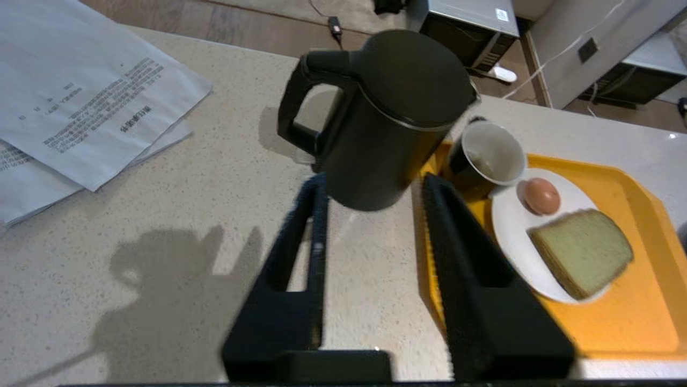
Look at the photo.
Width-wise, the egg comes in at 48 mm.
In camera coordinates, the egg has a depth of 491 mm.
